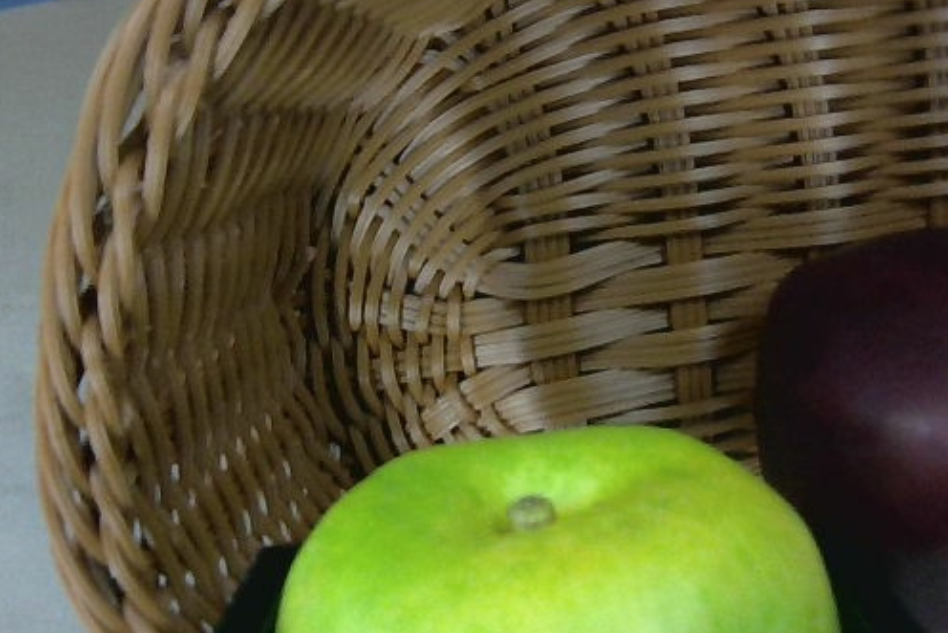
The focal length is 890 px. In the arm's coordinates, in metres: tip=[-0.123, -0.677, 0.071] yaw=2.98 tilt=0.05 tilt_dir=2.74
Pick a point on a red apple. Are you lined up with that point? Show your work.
Red apple: at (924, 391)
Going straight down, the gripper lands at: (516, 451)
Gap right in the picture ≈ 0.065 m
Gap up in the picture ≈ 0.032 m
Picture right, in the arm's axes = (cos(yaw), sin(yaw)) = (cos(2.98), sin(2.98)) = (-0.987, 0.161)
Picture up, in the arm's axes = (-sin(yaw), cos(yaw)) = (-0.161, -0.987)
Move = gap right × picture right + gap up × picture up = 0.065 × (-0.987, 0.161) + 0.032 × (-0.161, -0.987) = (-0.069, -0.021) m
Goal = tip + move = (-0.123, -0.677) + (-0.069, -0.021) = (-0.192, -0.698) m
Length of the move = √((-0.069)² + (-0.021)²) = 0.072 m
Lined up (within 0.02 m)? 0.072 ≥ 0.02, so no
